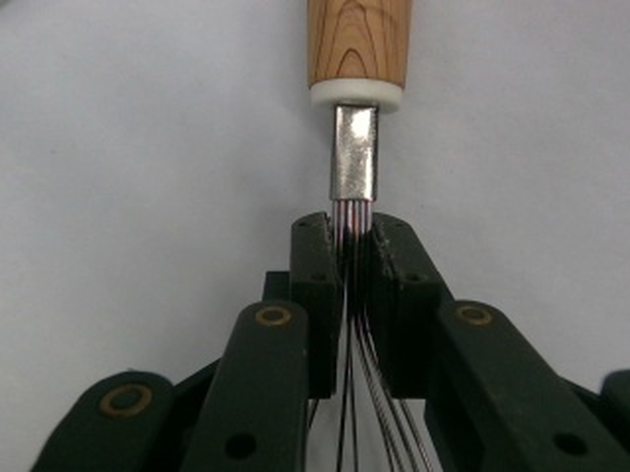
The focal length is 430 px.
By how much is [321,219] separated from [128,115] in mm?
62

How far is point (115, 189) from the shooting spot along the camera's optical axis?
117mm

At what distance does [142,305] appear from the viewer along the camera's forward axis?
0.122 m

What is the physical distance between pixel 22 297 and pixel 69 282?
0.051 ft

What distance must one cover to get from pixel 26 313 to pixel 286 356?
0.331 feet

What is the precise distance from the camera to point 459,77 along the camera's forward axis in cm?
10.7

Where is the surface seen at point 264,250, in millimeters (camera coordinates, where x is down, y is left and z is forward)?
(4, 14, 117)

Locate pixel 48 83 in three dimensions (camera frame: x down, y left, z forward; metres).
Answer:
(-0.041, 0.071, 0.115)

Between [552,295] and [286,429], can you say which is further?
[552,295]

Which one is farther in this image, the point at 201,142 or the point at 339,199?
the point at 201,142

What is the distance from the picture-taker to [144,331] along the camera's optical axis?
12.3cm

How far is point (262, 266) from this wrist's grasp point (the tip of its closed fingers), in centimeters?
2.6

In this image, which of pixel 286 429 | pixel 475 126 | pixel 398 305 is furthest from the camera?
pixel 475 126

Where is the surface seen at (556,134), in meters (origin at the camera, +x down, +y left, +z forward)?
(-0.026, -0.062, 0.108)

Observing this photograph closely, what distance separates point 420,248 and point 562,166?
55 millimetres

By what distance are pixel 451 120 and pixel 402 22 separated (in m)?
0.035

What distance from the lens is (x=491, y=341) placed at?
64 millimetres

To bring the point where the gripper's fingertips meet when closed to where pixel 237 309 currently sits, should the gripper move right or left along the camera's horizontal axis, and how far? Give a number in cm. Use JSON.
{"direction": "left", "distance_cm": 3.2}

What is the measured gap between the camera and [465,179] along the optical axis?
4.37 inches

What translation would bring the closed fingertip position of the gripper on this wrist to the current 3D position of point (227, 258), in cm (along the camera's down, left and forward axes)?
(0.0, 3.5, 0.6)

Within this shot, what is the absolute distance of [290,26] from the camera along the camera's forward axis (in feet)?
0.356

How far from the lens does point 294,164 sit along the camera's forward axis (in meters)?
0.113

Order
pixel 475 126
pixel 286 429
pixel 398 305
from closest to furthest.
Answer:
pixel 286 429, pixel 398 305, pixel 475 126

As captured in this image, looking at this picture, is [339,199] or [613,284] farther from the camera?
[613,284]

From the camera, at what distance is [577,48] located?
0.105 metres

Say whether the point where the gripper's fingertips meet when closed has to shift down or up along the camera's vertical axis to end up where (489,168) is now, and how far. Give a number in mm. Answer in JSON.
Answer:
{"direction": "up", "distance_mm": 24}

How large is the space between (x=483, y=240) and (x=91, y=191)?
107 mm
